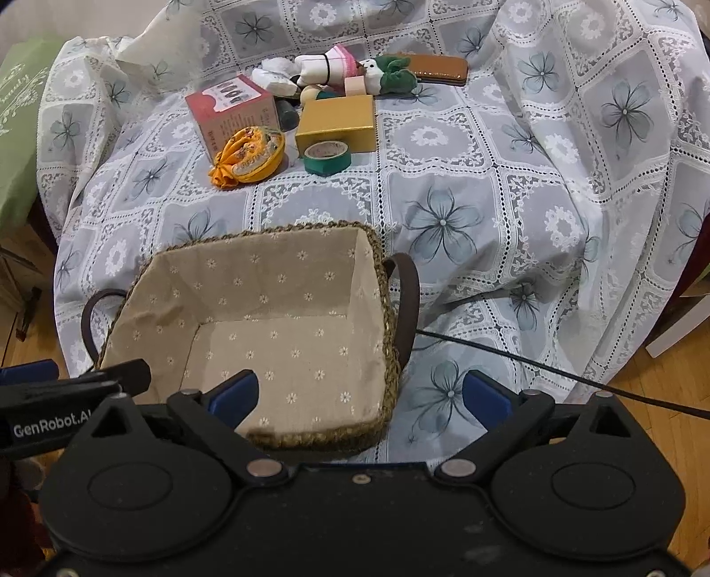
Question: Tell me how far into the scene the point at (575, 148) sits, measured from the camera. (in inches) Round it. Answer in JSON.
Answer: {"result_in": 12}

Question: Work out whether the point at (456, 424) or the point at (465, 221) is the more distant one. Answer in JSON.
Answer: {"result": "point at (465, 221)"}

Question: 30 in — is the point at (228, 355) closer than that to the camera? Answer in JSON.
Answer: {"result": true}

